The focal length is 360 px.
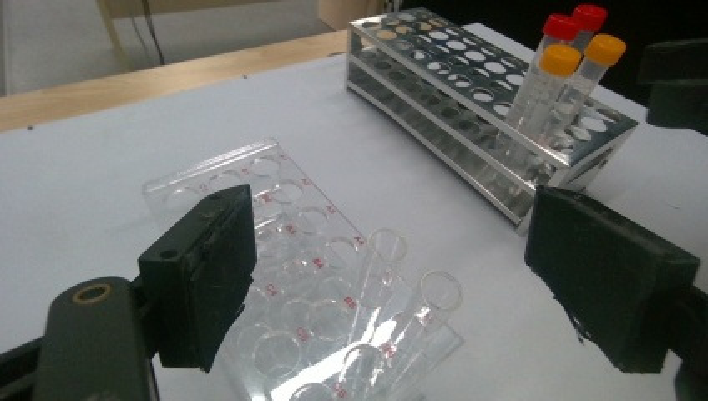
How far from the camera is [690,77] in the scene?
0.721ft

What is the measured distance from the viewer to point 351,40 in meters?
0.36

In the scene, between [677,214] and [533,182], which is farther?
[677,214]

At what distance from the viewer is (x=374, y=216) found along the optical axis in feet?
0.92

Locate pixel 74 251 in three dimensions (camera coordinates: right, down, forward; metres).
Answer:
(-0.184, 0.033, 0.236)

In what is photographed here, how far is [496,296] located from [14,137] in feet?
1.32

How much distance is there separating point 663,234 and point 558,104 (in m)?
0.14

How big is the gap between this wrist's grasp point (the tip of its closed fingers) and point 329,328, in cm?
6.4

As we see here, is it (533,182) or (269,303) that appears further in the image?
(533,182)

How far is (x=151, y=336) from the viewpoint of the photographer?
0.214 ft

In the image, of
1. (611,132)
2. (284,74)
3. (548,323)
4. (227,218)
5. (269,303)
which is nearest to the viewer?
(227,218)

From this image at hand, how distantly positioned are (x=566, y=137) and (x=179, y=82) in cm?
40.1

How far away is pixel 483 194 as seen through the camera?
308 millimetres

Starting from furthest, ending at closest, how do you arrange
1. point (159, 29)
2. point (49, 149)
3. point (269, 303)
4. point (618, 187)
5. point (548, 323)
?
point (159, 29), point (618, 187), point (49, 149), point (548, 323), point (269, 303)

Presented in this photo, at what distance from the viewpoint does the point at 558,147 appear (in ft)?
0.79

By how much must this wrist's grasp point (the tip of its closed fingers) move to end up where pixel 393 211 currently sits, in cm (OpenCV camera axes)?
(2.1, 0.6, 17.5)

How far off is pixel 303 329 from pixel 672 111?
20.6 centimetres

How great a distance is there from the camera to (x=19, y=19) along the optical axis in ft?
6.41

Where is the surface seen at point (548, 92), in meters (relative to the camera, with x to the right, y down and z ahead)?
(0.124, -0.069, 0.229)

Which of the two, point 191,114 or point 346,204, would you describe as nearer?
point 346,204

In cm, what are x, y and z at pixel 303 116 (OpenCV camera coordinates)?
(-5.1, -8.5, 36.3)

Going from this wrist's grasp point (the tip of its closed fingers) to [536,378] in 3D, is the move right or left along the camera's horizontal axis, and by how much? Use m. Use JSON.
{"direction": "right", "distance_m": 0.096}

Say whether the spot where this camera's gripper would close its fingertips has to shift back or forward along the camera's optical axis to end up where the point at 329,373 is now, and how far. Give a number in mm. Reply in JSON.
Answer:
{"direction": "forward", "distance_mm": 24}

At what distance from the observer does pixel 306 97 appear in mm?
387

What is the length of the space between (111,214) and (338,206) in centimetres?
16.5

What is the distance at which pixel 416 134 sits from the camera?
1.098 feet

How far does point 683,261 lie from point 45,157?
0.39 meters
